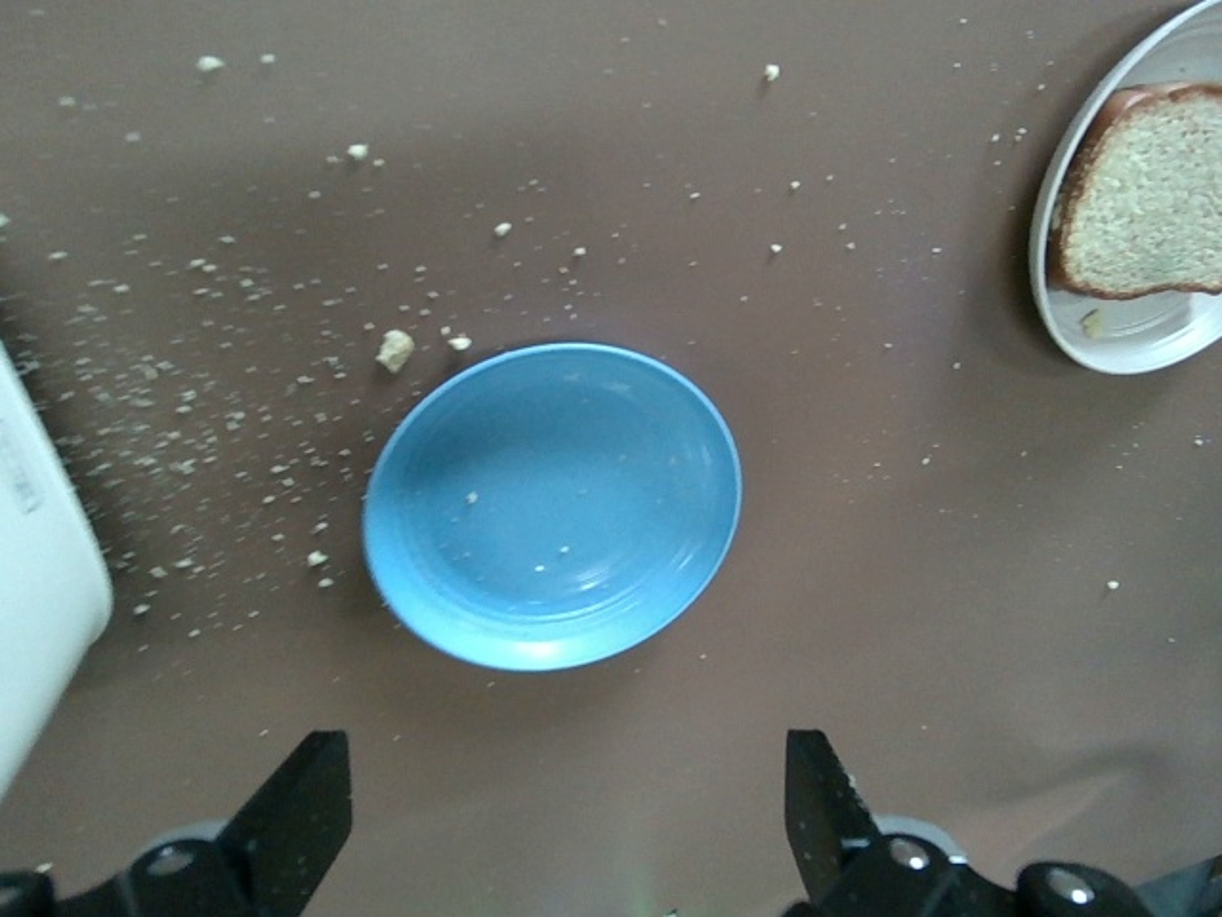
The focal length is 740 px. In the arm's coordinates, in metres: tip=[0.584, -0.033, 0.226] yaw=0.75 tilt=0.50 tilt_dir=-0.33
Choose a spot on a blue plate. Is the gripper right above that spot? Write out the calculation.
Blue plate: pixel (556, 505)
Where the gripper would land: (478, 382)
Offset right in the image ≈ 0.035 m
Offset up in the image ≈ -0.082 m
Image right, in the arm's axes = (cos(yaw), sin(yaw)) = (cos(0.75), sin(0.75)) = (0.732, 0.682)
Image up, in the arm's axes = (-sin(yaw), cos(yaw)) = (-0.682, 0.732)
Move = offset right × image right + offset up × image up = 0.035 × (0.732, 0.682) + (-0.082) × (-0.682, 0.732) = (0.082, -0.036) m
New position = tip + move = (0.584, -0.033) + (0.082, -0.036) = (0.666, -0.069) m
Distance to move = √(0.082² + (-0.036)²) = 0.090 m
Lined up (within 0.02 m)? 0.090 ≥ 0.02, so no
